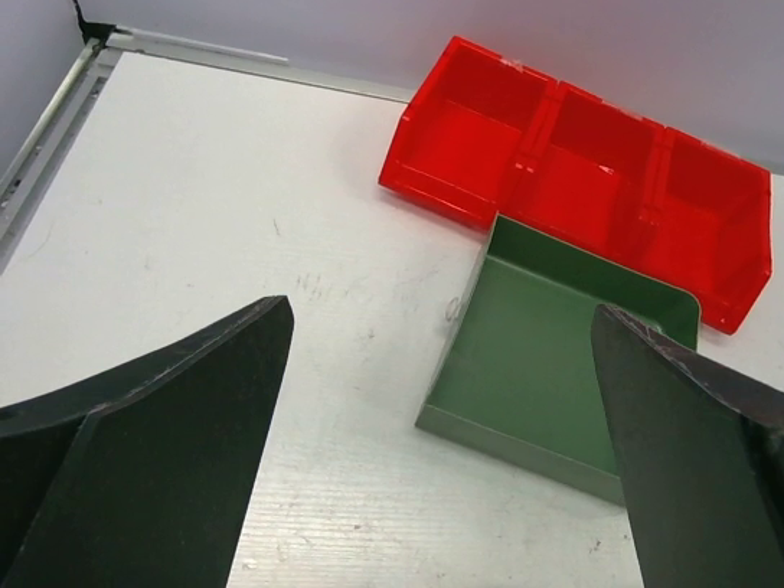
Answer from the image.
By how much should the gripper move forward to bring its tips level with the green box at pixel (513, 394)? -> ~0.124 meters
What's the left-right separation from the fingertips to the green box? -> 0.049 meters right
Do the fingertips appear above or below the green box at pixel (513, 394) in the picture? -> above
